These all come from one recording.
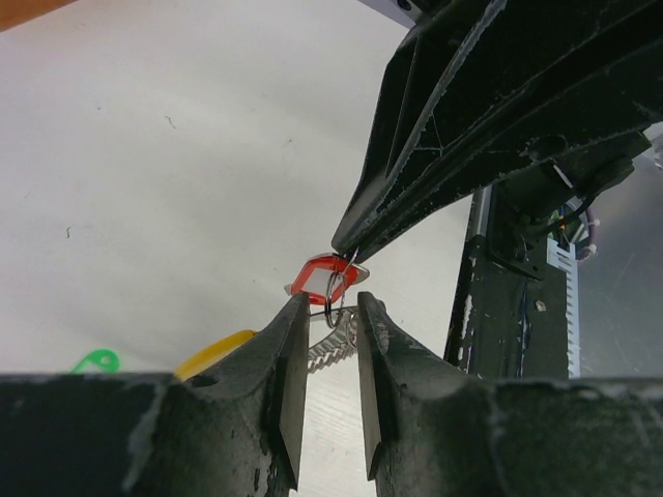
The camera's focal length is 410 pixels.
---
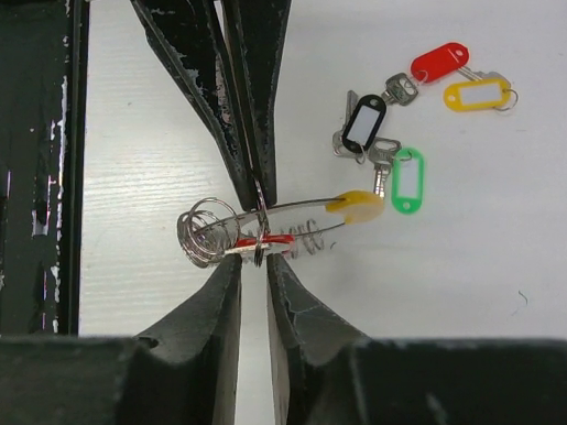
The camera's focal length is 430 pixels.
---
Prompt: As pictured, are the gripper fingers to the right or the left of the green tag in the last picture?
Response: Left.

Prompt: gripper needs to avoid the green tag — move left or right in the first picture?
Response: Right.

